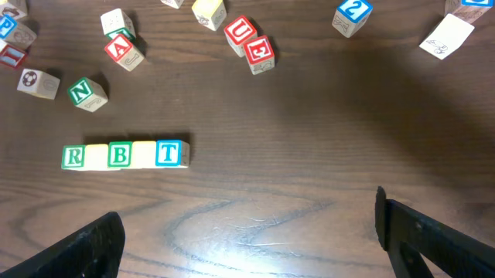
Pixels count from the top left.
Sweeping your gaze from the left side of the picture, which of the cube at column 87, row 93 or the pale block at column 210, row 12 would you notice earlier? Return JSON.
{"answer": "the cube"}
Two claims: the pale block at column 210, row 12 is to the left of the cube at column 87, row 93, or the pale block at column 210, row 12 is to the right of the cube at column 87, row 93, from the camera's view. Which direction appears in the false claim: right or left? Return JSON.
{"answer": "left"}
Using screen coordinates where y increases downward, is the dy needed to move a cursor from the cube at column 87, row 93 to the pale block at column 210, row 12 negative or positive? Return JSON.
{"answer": "negative"}
